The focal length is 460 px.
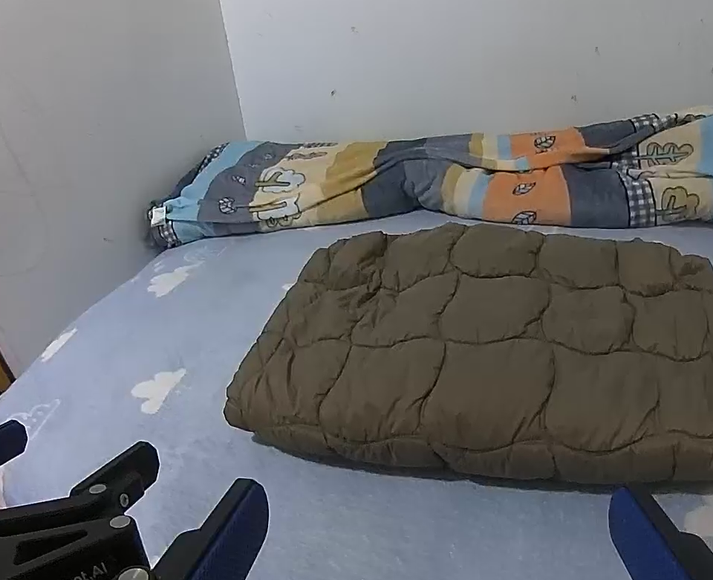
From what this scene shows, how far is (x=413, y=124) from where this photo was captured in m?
1.353

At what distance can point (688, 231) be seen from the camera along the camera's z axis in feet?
2.357

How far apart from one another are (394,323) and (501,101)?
1041 millimetres

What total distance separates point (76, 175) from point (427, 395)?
101.5 cm

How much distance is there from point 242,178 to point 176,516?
2.925 feet

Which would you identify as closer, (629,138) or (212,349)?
(212,349)

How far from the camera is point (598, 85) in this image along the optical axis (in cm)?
107.7

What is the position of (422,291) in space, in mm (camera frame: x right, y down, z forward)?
(68, 1, 471)

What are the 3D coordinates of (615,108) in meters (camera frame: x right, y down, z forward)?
(0.707, -0.554, 1.087)

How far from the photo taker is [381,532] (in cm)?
35.5

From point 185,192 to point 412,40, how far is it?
772 millimetres

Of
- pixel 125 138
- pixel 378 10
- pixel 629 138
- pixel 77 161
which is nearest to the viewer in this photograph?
pixel 629 138

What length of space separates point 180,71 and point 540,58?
105.5cm

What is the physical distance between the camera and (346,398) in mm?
396

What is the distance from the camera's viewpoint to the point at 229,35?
54.81 inches

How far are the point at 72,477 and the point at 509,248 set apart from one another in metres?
0.621

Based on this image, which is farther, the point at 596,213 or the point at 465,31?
the point at 465,31

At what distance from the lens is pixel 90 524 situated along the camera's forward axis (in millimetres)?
113

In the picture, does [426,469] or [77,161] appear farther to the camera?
[77,161]

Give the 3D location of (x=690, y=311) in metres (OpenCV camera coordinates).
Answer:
(0.339, 0.011, 0.378)

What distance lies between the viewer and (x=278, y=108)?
4.877ft

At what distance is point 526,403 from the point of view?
332mm

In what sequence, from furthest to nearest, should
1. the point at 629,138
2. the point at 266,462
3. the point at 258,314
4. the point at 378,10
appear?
1. the point at 378,10
2. the point at 629,138
3. the point at 258,314
4. the point at 266,462
